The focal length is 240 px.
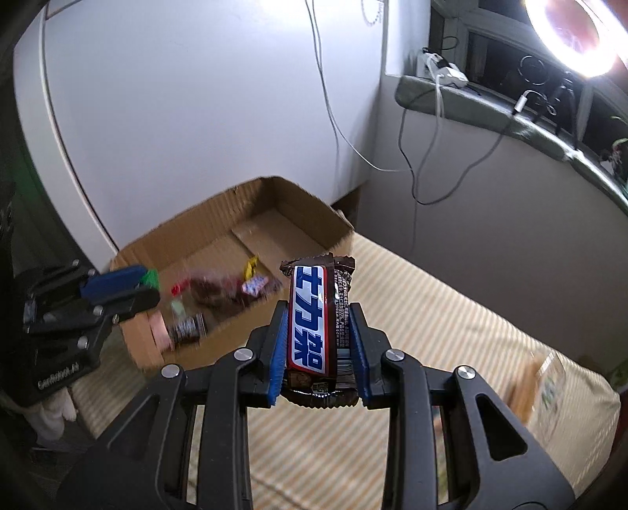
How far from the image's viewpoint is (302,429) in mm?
168

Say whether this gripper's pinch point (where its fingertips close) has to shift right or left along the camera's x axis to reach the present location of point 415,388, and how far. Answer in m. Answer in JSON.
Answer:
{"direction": "right", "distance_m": 0.029}

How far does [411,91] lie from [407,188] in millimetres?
257

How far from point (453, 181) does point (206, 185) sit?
20.43 inches

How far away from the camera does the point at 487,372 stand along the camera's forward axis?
0.19 m

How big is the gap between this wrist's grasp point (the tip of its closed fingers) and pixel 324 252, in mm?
183

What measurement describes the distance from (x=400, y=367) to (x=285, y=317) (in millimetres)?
55

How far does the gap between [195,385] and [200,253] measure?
0.27m

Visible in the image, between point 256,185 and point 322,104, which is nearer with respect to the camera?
point 256,185

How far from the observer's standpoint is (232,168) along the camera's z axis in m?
0.34

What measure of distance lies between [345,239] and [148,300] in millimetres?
185

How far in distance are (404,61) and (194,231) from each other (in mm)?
660

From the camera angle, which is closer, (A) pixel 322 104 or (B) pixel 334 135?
(A) pixel 322 104

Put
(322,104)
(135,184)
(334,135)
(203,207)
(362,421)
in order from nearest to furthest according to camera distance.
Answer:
(362,421) < (135,184) < (203,207) < (322,104) < (334,135)

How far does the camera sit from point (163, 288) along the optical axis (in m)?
0.26

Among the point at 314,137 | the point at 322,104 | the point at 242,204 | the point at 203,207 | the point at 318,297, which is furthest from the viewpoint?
the point at 314,137

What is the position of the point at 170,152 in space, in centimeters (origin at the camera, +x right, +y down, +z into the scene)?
(-18.1, -11.9, 24.7)

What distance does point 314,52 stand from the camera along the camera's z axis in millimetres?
310

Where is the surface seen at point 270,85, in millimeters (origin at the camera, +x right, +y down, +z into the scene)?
(-67, -243, 299)

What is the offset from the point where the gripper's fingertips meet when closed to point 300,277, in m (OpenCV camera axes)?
(-0.008, -0.022, -0.012)

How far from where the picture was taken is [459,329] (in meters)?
0.23

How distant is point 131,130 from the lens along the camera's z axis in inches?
7.48

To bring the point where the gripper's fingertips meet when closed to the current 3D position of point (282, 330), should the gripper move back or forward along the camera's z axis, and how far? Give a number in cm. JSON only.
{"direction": "back", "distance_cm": 3.4}

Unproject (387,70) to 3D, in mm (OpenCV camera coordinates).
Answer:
(176, -432, 455)

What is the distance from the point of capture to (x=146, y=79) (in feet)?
0.55

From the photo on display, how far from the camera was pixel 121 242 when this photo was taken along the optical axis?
24.4 centimetres

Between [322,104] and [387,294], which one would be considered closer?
[387,294]
